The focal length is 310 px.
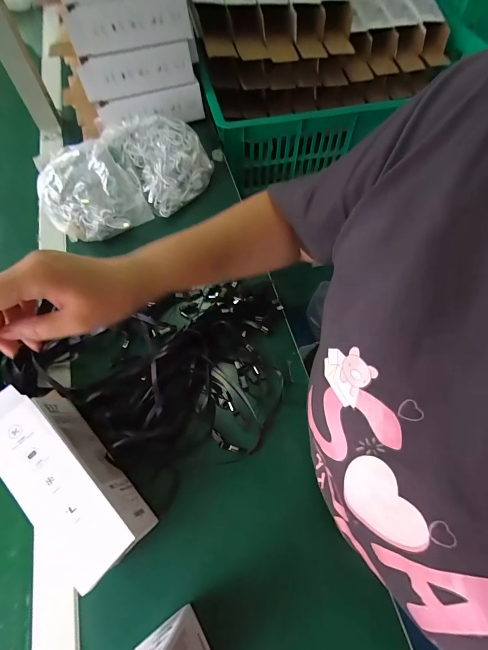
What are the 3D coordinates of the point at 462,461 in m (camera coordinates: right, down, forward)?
(0.120, 0.075, 0.173)

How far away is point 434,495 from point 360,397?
65 mm

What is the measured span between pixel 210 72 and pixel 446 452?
2.553 feet

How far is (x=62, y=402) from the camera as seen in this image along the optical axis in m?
0.375

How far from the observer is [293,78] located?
685 millimetres

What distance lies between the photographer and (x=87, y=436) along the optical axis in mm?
348

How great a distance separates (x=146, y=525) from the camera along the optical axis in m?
0.304

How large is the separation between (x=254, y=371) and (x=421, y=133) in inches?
11.72

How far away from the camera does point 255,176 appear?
78.6cm

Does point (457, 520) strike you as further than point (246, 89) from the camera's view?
No

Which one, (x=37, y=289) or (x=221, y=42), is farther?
(x=221, y=42)

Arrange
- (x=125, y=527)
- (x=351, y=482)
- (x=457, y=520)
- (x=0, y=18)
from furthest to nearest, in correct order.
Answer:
(x=0, y=18)
(x=125, y=527)
(x=351, y=482)
(x=457, y=520)

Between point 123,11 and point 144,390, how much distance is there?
60.0cm

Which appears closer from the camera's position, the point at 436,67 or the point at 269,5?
the point at 269,5

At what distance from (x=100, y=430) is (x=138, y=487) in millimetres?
79

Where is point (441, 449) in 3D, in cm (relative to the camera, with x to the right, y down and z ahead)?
(11.2, 7.1, 17.9)

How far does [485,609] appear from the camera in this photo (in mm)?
162

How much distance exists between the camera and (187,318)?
44.6 centimetres

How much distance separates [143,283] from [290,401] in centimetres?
22.8

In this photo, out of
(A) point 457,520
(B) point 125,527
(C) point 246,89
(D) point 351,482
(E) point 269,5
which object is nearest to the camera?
(A) point 457,520

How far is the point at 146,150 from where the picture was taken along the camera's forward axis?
0.542m

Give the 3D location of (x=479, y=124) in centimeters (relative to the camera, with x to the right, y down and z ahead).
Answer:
(11.8, -10.1, 15.7)

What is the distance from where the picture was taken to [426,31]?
2.270 ft
